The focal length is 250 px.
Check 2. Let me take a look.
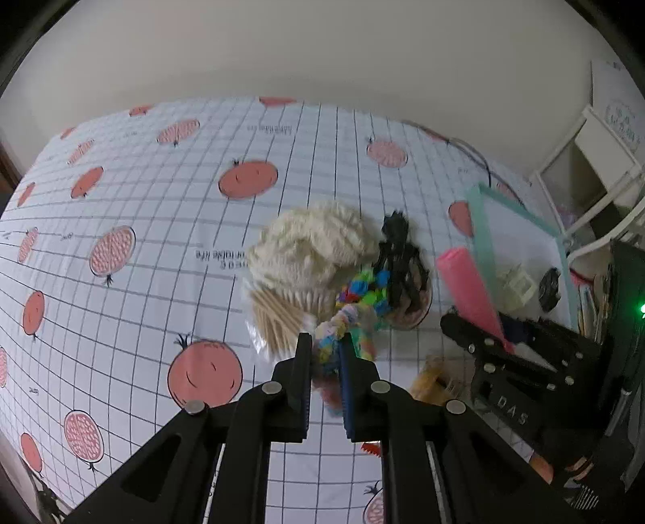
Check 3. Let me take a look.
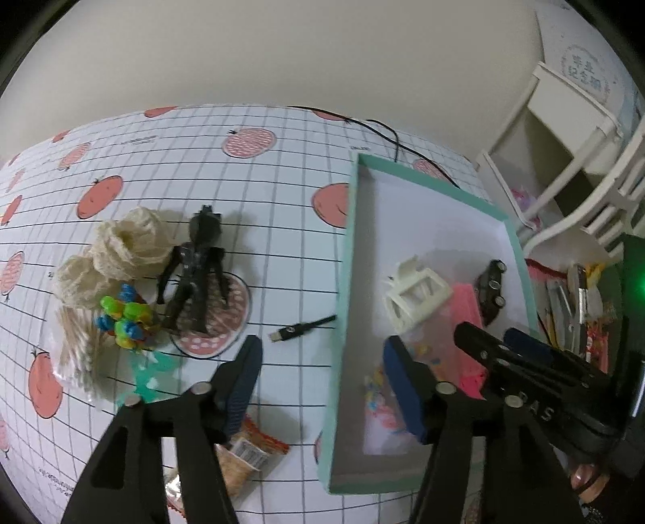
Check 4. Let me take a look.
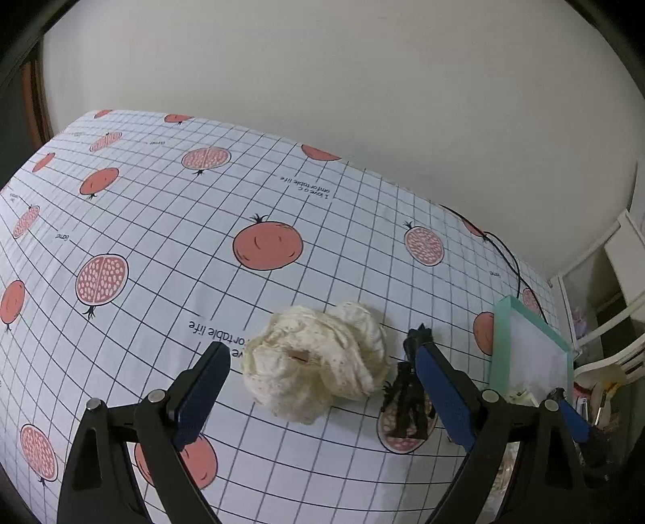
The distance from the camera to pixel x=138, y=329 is 0.166m.
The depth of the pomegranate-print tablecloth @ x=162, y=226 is 0.221m.
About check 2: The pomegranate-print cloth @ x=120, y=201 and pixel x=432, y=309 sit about 0.392m from each other.
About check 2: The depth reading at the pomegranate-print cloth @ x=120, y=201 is 0.229m.
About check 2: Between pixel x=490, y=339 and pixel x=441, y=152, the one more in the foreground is pixel x=490, y=339.
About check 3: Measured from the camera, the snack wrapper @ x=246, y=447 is 0.114m away.
